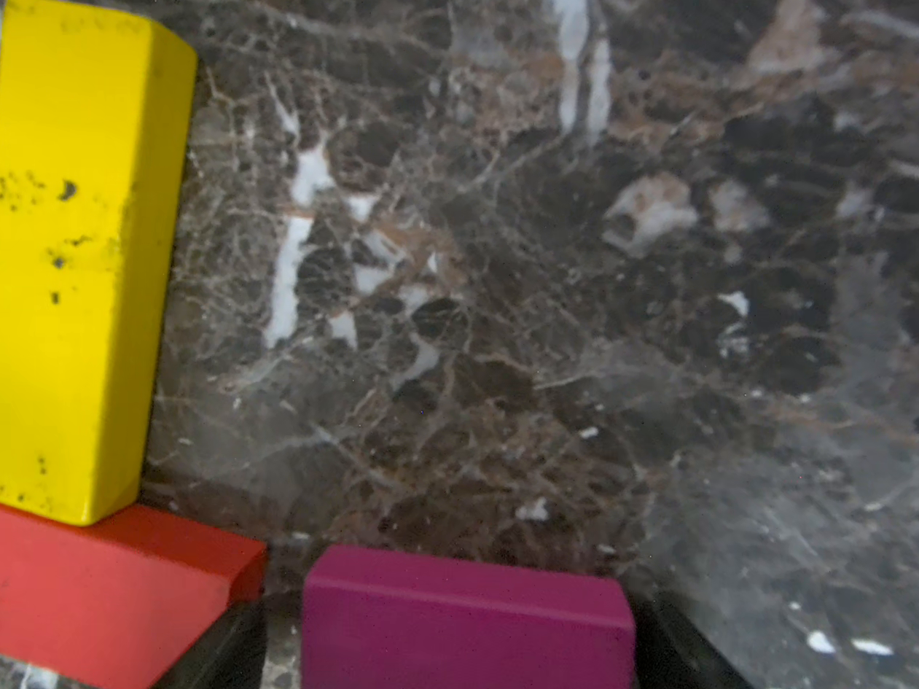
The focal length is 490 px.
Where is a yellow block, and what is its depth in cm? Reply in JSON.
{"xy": [97, 73], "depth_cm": 8.8}
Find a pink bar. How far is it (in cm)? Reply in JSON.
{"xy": [461, 656], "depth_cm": 8.8}
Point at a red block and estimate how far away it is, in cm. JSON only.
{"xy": [97, 601], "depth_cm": 9.6}
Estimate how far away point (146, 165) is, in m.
0.092
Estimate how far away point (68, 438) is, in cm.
9.5
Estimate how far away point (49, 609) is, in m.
0.098
